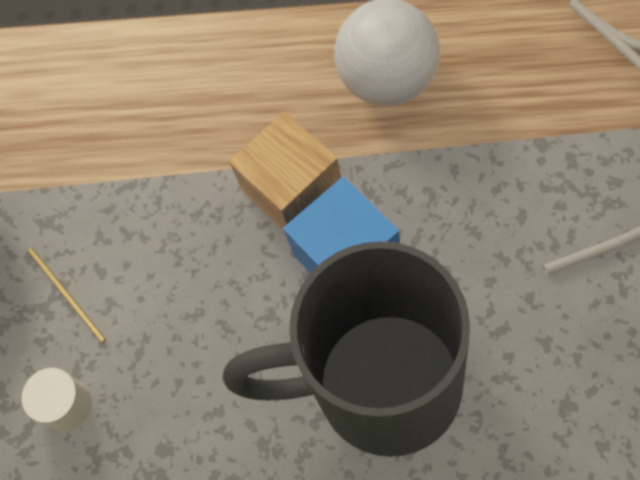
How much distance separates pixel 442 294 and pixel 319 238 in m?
0.083

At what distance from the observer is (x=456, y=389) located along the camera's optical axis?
0.417m

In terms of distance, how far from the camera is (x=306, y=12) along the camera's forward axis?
58.0 cm

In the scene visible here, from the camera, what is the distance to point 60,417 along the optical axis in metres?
0.480

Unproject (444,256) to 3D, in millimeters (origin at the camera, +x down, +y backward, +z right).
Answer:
(9, -515, 65)

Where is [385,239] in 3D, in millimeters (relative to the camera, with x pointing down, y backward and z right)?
(0, -479, 32)

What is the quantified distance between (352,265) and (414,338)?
9.1 centimetres

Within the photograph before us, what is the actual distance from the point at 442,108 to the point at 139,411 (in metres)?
0.231

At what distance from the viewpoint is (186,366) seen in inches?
20.05

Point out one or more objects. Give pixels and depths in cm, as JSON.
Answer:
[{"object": "ball", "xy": [387, 52], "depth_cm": 50.3}, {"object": "cap", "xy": [56, 399], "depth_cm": 48.3}]

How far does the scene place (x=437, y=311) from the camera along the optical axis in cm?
45.5

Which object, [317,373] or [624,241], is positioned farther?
[624,241]

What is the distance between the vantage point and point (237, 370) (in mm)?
417

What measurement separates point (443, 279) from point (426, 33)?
0.538 feet

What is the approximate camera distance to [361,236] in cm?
48.1

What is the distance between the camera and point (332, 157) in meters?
0.499

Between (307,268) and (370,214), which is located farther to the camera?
(307,268)

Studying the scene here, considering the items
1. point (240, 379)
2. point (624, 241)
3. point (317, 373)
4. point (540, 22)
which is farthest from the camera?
point (540, 22)
